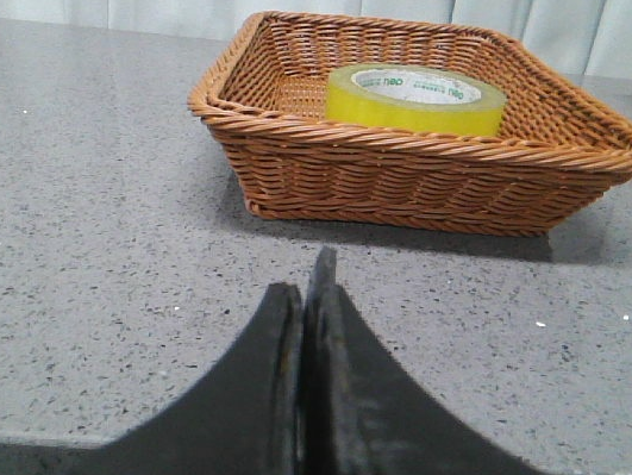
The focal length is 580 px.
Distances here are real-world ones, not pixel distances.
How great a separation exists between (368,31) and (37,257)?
0.40 m

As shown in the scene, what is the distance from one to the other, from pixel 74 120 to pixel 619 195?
1.297 feet

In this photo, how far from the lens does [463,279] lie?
11.52 inches

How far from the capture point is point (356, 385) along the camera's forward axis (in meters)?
0.08

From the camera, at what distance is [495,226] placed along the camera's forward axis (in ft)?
1.07

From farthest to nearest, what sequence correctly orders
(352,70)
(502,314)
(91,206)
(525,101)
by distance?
1. (525,101)
2. (352,70)
3. (91,206)
4. (502,314)

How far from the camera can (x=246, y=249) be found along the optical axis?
29.6cm

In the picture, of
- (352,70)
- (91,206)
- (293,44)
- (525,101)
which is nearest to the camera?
(91,206)

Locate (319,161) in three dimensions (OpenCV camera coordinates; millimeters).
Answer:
(2, -37, 283)

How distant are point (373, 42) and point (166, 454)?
1.790ft

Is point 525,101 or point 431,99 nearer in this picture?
point 431,99

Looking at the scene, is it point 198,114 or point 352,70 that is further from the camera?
point 352,70

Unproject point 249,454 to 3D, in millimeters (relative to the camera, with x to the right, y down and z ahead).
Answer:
(-7, 22, 62)

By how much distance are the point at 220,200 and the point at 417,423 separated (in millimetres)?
282

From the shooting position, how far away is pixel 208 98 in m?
0.28

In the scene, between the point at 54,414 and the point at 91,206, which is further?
the point at 91,206

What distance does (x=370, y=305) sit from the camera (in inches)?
10.45

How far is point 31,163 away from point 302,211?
7.00 inches

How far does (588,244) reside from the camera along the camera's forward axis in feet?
1.10

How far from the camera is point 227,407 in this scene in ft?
0.24

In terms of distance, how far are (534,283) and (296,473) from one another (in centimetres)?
24.0

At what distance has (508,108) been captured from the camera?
1.458ft

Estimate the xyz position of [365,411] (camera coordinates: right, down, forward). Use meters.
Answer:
(0.006, 0.021, 0.073)
